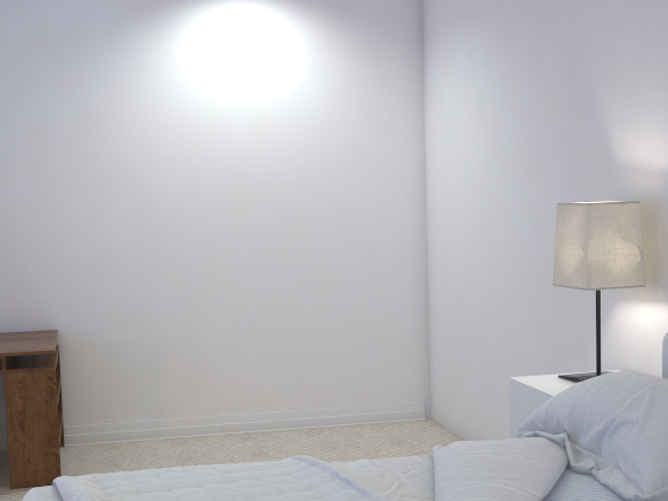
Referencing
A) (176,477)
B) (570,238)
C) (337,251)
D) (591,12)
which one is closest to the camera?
(176,477)

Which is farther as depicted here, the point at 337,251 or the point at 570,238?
the point at 337,251

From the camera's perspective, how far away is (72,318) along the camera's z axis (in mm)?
5226

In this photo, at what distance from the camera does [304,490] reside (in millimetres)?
2439

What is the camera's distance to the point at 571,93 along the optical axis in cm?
396

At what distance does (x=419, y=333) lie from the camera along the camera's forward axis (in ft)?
18.6

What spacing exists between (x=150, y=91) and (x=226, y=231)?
802 millimetres

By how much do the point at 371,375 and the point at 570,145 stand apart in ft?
6.73

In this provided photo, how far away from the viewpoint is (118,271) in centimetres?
527

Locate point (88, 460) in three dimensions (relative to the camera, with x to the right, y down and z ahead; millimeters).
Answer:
(-1180, 1007, 4934)

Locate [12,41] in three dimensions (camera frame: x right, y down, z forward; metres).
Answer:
(-1.58, -1.03, 5.10)

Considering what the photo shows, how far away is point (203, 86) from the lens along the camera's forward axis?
17.5 feet

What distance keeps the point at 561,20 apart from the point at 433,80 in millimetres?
1466

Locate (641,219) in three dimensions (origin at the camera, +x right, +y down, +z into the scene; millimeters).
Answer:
(1005, -101, 3510)

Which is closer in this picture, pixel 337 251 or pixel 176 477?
pixel 176 477

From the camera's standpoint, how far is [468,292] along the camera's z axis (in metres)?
5.07

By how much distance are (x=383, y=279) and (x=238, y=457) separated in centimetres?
129

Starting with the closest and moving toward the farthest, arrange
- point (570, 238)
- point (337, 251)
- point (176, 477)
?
1. point (176, 477)
2. point (570, 238)
3. point (337, 251)

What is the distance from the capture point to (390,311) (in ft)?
18.4

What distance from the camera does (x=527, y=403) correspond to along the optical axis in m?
3.42

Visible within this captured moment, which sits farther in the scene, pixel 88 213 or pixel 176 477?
pixel 88 213

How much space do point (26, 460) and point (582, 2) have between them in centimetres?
293

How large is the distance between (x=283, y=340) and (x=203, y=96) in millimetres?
1331
